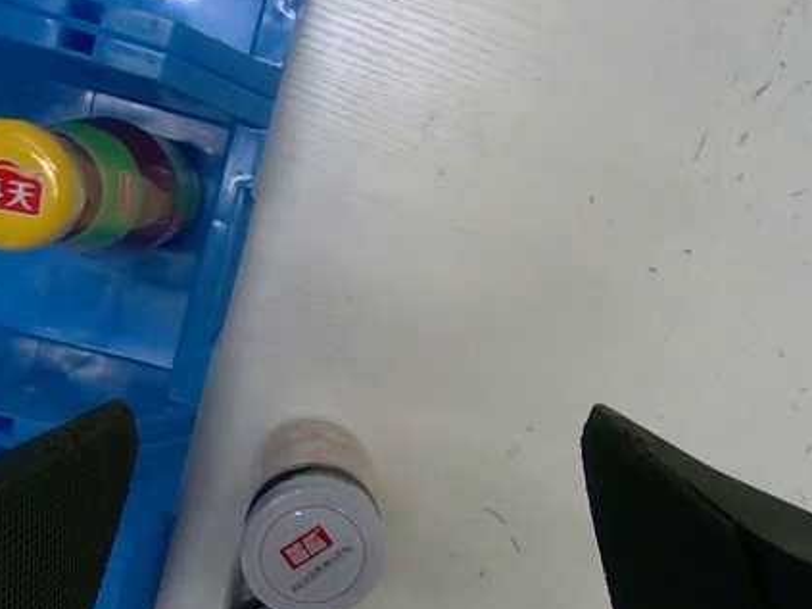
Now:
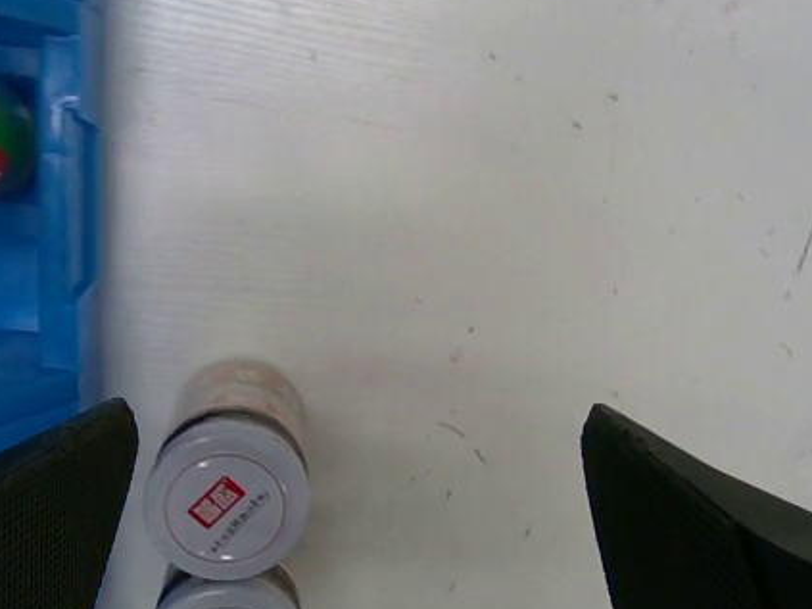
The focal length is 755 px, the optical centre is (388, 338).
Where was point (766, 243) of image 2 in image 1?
[798, 398]
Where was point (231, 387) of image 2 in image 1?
[321, 445]
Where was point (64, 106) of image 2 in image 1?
[240, 184]
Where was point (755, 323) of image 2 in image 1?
[778, 467]
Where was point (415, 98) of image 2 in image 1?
[520, 223]
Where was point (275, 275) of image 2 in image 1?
[369, 352]
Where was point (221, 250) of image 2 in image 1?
[328, 322]
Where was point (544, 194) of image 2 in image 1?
[614, 323]
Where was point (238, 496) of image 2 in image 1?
[326, 545]
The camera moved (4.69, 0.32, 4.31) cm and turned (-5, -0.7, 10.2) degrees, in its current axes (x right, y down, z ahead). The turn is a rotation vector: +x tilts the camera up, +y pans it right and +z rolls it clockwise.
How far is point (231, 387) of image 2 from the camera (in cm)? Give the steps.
In image 1: (321, 445)
Lens distortion: small
Corrected for the turn = (321, 445) rotated by (5, 0.7, -10.2) degrees = (345, 388)
Parallax in x = 345 - 231 = 114 px
Pixels from centre = 345 - 388 = -43 px
Depth = (focal length * move right - pixels from centre * move ahead) / parallax = (755 * 4.69 - (-43) * 4.31) / 114 = (3540.95 - (-185.33)) / 114 = 3726.28 / 114 = 32.7 cm
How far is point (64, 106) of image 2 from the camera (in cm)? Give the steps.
In image 1: (240, 184)
Lens distortion: small
Corrected for the turn = (240, 184) rotated by (5, 0.7, -10.2) degrees = (215, 143)
Parallax in x = 215 - 64 = 151 px
Pixels from centre = 215 - 388 = -173 px
Depth = (focal length * move right - pixels from centre * move ahead) / parallax = (755 * 4.69 - (-173) * 4.31) / 151 = (3540.95 - (-745.63)) / 151 = 4286.58 / 151 = 28.4 cm
